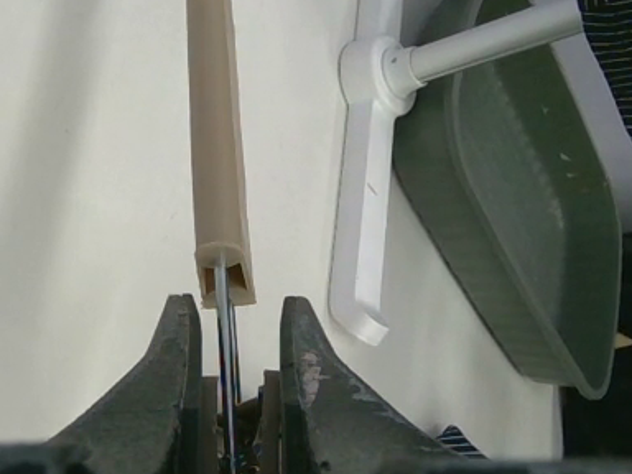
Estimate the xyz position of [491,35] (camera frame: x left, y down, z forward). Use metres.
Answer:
(-0.105, -0.122, 0.437)

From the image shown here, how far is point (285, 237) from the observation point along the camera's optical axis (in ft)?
1.349

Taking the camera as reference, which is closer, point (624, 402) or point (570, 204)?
point (624, 402)

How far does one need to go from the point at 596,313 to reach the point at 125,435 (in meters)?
0.692

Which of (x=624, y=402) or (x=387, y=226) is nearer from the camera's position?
(x=387, y=226)

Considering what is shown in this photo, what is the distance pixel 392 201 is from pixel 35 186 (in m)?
0.288

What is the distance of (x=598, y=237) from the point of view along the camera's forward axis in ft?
2.498

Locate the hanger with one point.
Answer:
[214,158]

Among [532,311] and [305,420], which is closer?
[305,420]

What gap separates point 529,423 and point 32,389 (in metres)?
0.506

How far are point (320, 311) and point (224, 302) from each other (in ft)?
0.951

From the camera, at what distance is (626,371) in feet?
2.276

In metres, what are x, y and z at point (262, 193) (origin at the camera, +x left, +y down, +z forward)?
(0.031, -0.025, 0.400)

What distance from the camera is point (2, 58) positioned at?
0.278 metres

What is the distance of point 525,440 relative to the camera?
25.61 inches

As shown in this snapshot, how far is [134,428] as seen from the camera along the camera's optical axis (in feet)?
0.268

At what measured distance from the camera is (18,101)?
11.06 inches

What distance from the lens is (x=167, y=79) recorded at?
0.351 meters
